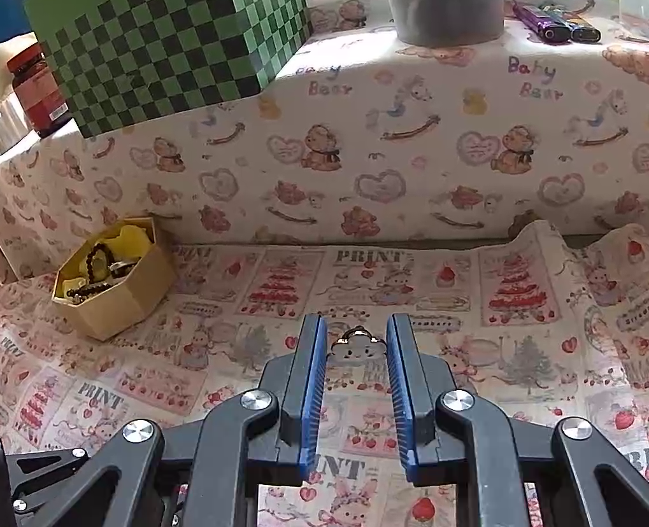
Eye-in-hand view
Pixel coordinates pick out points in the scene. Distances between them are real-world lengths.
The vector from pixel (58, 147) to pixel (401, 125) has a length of 33.2 cm.
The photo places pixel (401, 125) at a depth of 23.6 cm.
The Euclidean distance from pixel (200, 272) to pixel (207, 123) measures 13.5 cm.
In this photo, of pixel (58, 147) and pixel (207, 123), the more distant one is pixel (58, 147).
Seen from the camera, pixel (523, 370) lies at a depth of 19.9 cm.
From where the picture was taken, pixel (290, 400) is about 8.1 cm away.
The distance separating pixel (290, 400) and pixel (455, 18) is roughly 22.8 cm.
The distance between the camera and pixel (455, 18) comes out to 19.4 cm.
